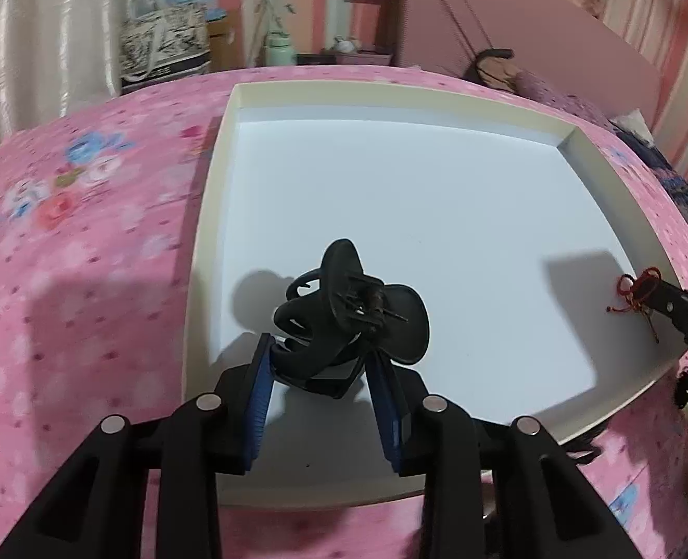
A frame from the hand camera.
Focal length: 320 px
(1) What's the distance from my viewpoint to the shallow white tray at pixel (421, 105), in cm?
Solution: 22.1 cm.
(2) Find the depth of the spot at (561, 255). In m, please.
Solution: 0.183 m.
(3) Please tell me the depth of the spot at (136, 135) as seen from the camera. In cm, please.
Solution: 19.8 cm.
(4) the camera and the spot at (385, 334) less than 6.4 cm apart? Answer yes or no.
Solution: No.
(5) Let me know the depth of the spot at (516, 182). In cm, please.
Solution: 21.5 cm.
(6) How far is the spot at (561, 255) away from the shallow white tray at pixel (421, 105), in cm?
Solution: 15.2 cm.
